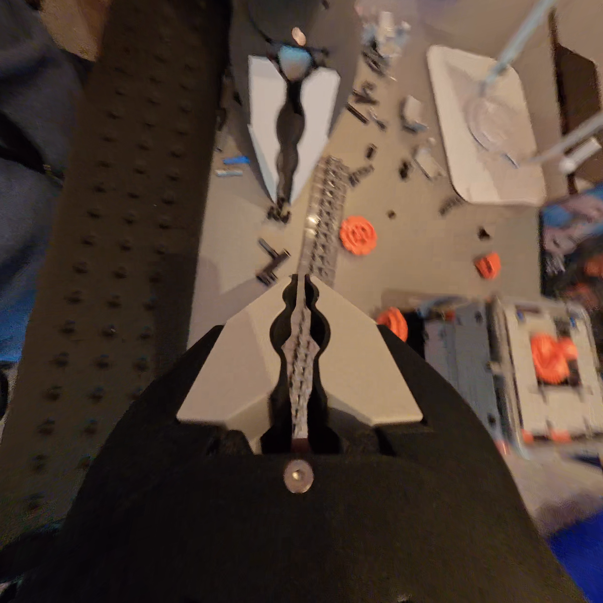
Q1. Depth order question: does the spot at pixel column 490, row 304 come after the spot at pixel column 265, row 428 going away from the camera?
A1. Yes.

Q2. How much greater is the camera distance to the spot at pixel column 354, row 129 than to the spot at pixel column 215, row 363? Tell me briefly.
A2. It's 8.3 inches farther away.

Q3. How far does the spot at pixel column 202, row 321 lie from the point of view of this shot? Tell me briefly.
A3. Estimated at 8.5 inches.

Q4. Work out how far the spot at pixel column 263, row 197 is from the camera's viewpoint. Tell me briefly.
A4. I'd estimate 9.7 inches.

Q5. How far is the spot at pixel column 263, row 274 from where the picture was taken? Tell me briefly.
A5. The spot at pixel column 263, row 274 sits about 9.0 inches away.

